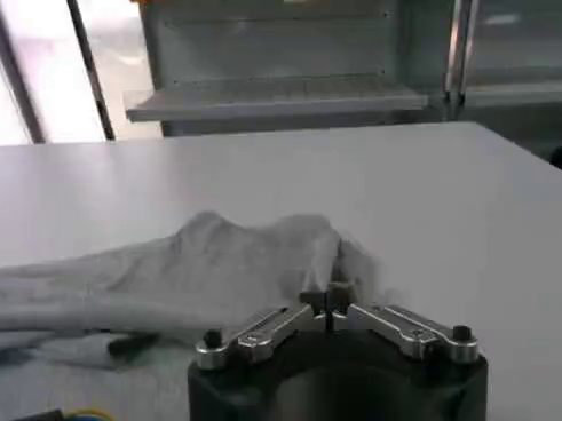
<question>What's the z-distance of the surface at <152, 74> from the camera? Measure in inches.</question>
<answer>The surface at <152, 74> sits about 57.7 in away.</answer>
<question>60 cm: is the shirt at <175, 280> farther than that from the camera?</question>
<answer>no</answer>
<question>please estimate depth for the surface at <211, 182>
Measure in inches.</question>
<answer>About 18.0 in.</answer>
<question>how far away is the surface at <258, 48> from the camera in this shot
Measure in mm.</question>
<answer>It's 1425 mm away.</answer>
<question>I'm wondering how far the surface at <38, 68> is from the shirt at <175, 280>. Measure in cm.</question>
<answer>187.1 cm or so.</answer>
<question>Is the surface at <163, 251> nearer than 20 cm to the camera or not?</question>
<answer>no</answer>
